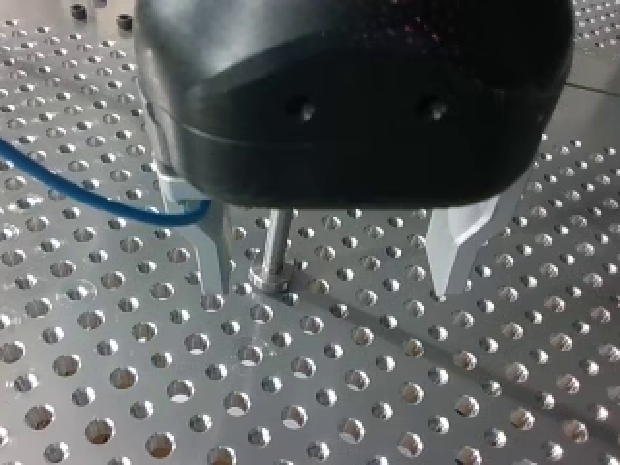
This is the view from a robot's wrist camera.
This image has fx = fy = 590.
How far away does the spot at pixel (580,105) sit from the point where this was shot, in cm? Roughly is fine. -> Approximately 38 cm
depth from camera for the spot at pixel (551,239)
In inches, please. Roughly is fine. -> Approximately 11 in
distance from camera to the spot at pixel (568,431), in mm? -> Approximately 213 mm
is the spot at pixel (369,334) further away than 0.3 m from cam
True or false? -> False
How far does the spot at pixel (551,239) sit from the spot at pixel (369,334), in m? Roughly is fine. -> Approximately 0.11 m
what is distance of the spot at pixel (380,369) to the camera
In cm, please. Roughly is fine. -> Approximately 22 cm
